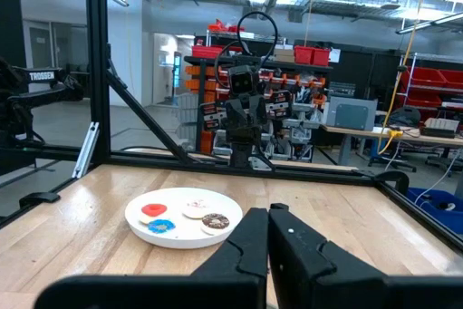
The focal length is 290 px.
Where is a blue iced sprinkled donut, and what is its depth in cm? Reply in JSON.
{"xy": [160, 226], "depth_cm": 44.7}
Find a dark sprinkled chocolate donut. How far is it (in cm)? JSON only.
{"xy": [215, 220], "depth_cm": 48.0}
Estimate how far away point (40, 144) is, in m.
0.77
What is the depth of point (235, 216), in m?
0.50
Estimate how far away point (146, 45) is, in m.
4.63
